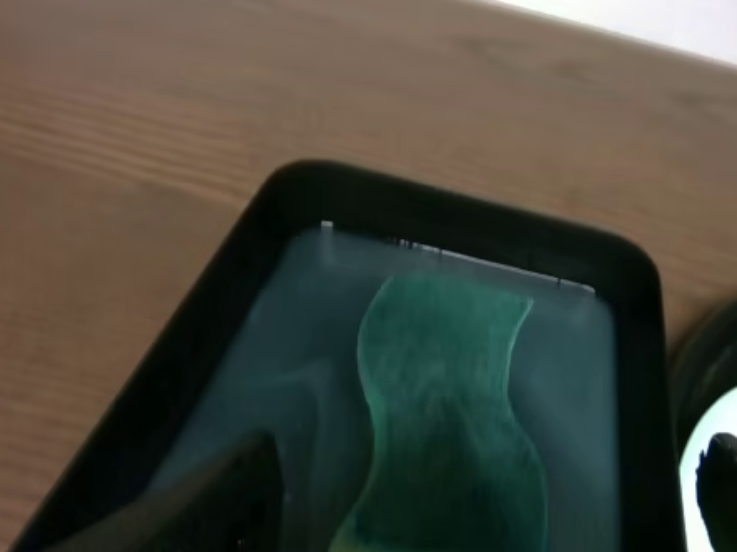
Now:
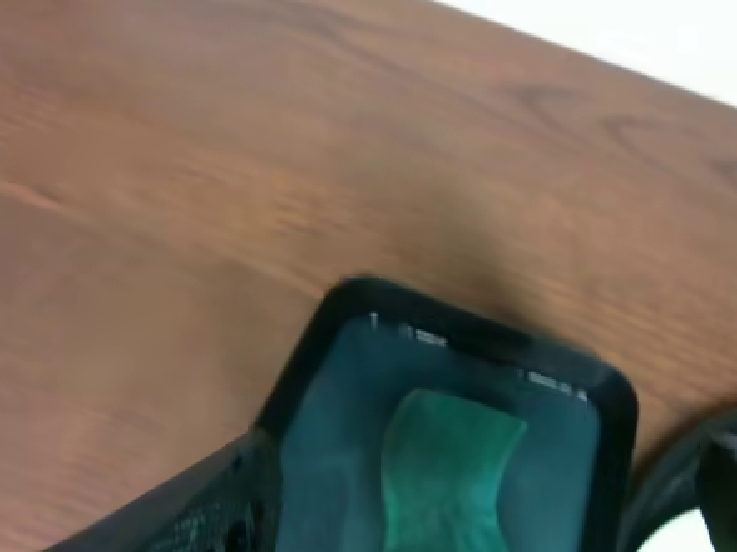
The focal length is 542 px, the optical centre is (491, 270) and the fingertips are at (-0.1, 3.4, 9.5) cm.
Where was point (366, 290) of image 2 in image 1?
[314, 177]
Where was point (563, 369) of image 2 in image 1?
[562, 259]
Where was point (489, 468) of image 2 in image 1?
[495, 350]
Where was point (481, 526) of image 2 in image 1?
[496, 418]
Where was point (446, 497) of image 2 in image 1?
[447, 380]
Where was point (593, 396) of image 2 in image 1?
[600, 289]
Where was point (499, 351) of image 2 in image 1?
[483, 246]
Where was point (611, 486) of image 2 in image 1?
[648, 366]
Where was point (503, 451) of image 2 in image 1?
[508, 332]
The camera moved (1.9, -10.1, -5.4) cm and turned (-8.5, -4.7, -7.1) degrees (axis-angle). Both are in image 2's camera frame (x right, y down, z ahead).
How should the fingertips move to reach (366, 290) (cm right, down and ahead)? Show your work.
Same point in image 1: (314, 177)
Lens distortion: small
With the camera's turn undone = (314, 177) rotated by (8.5, 4.7, 7.1) degrees = (374, 76)
Disparity in y = 76 − 290 = -214 px
Pixels from centre = 76 − 270 = -194 px
Depth = (focal length × move down − pixels from centre × move ahead) ÷ disparity = (542 × (-10.1) − (-194) × (-5.4)) ÷ (-214) = (-5474.2 − 1047.6) ÷ (-214) = -6521.8 ÷ (-214) = 30.5 cm
Right of the camera = (x − centre x) × depth ÷ focal length = (366 − 491) × 30.5 ÷ 542 = -7.0 cm
Down from the camera = (y − centre y) × depth ÷ focal length = (290 − 270) × 30.5 ÷ 542 = 1.1 cm
From the fingertips = (right, down, depth) − fingertips = (-7.0, 1.1, 30.5) − (-0.1, 3.4, 9.5) = (-6.9, -2.3, 21.0) cm
Between the fingers? no
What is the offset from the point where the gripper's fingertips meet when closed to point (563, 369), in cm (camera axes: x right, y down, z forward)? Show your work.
Same point in image 1: (562, 259)
Lens distortion: small
With the camera's turn undone = (562, 259) rotated by (8.5, 4.7, 7.1) degrees = (615, 189)
Disparity in y = 189 − 369 = -180 px
Pixels from centre = 189 − 270 = -81 px
Depth = (focal length × move down − pixels from centre × move ahead) ÷ disparity = (542 × (-10.1) − (-81) × (-5.4)) ÷ (-180) = (-5474.2 − 437.4) ÷ (-180) = -5911.6 ÷ (-180) = 32.8 cm
Right of the camera = (x − centre x) × depth ÷ focal length = (563 − 491) × 32.8 ÷ 542 = 4.4 cm
Down from the camera = (y − centre y) × depth ÷ focal length = (369 − 270) × 32.8 ÷ 542 = 6.0 cm
From the fingertips = (right, down, depth) − fingertips = (4.4, 6.0, 32.8) − (-0.1, 3.4, 9.5) = (4.5, 2.6, 23.3) cm
Between the fingers? no
